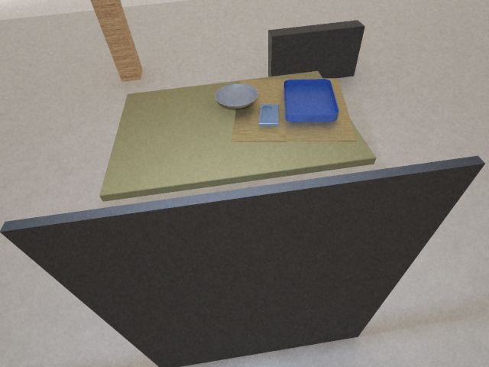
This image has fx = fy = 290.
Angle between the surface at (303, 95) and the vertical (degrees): 90
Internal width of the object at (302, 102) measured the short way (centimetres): 17.0
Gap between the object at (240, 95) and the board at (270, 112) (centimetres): 2.4
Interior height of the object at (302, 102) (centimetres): 2.5
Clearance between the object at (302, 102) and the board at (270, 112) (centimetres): 2.0
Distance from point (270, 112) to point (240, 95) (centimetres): 16.4
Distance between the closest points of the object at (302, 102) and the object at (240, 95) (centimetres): 9.2
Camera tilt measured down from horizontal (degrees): 47
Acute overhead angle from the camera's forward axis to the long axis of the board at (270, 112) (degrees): 8
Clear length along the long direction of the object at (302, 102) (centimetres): 23.4
